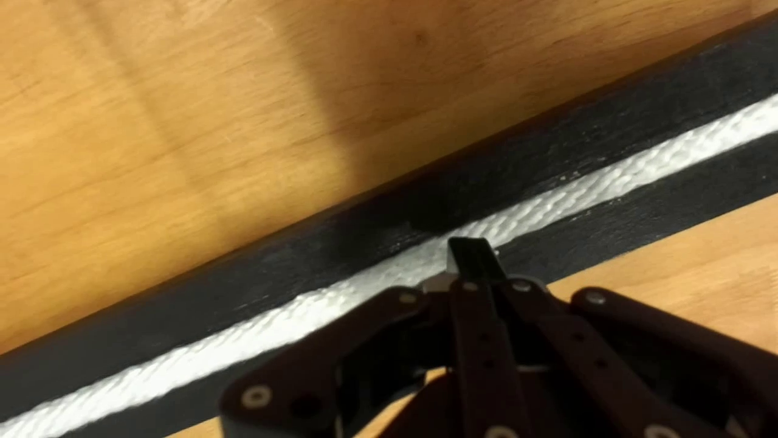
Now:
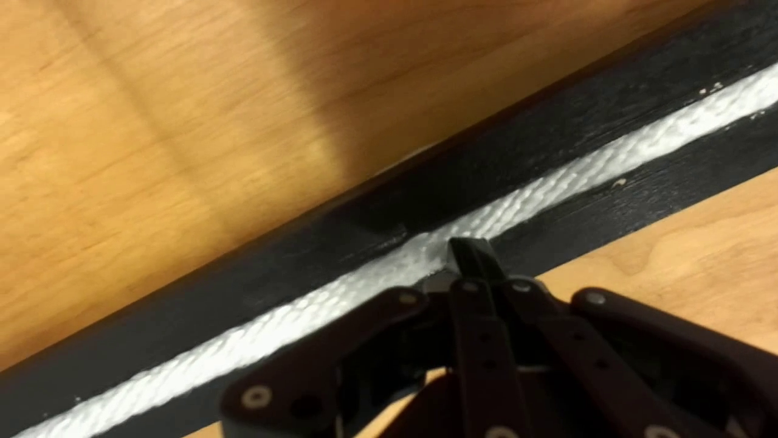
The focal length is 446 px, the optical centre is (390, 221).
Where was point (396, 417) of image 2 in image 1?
on the gripper
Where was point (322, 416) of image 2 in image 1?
on the gripper
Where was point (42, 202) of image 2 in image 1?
out of view
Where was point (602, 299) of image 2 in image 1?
on the gripper
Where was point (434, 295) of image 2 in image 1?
on the gripper
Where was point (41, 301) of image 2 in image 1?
out of view
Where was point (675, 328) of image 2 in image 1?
on the gripper
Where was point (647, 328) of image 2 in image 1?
on the gripper
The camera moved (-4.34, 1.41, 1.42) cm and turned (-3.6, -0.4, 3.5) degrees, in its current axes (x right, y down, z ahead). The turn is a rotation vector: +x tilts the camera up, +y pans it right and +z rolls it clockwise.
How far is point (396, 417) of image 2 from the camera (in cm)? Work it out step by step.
Match in image 1: it moves with the camera, so can't triangulate
Estimated depth ≈ 8.5 cm
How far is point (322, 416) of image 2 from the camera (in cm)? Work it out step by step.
Match in image 1: it moves with the camera, so can't triangulate
Estimated depth ≈ 8.7 cm
